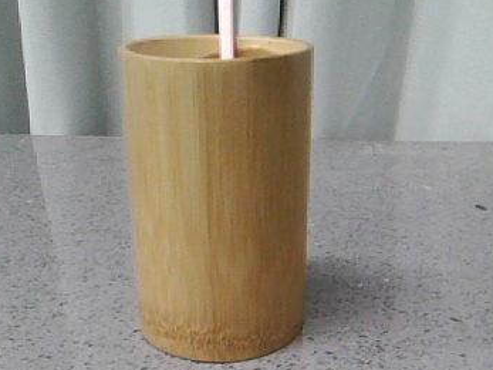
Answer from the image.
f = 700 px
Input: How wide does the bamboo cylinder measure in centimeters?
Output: about 7.4 centimeters
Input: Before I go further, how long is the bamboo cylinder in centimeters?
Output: about 14.7 centimeters
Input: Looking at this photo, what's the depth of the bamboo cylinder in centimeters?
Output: about 26.0 centimeters
